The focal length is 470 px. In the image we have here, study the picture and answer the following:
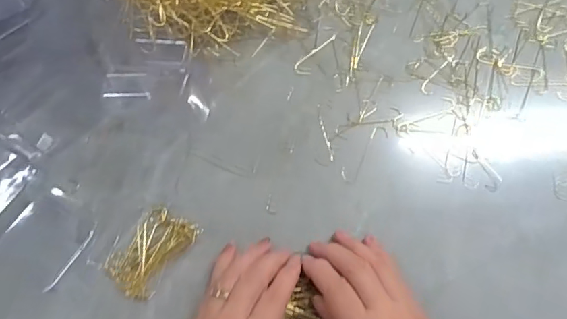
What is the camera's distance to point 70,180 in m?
0.410

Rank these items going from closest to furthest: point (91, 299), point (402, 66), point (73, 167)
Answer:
point (91, 299)
point (73, 167)
point (402, 66)

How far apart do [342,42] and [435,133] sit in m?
0.129

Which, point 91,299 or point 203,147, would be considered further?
point 203,147

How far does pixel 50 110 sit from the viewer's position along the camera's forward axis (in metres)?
0.441

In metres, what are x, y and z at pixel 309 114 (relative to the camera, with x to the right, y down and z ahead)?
(0.024, -0.042, 0.437)

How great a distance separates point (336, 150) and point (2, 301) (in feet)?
0.983

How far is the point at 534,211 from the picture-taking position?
40.6 centimetres

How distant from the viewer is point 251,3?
0.450m

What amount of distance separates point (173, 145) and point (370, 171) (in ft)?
0.576

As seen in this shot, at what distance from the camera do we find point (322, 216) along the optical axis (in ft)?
1.311

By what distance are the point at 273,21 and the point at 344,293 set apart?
0.269 metres

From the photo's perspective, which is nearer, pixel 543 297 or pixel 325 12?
pixel 543 297

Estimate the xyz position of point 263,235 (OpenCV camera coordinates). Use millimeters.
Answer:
(-17, 62, 389)

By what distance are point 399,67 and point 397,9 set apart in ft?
0.233

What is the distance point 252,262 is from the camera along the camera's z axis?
14.07 inches

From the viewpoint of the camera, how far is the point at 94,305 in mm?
370

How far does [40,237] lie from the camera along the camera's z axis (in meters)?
0.391

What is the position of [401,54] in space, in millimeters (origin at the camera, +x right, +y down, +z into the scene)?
(115, -102, 463)

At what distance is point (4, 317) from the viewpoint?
0.370 m

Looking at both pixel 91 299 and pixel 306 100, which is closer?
pixel 91 299

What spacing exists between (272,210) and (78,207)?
16.3 cm

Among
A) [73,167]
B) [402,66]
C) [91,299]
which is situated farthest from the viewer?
[402,66]
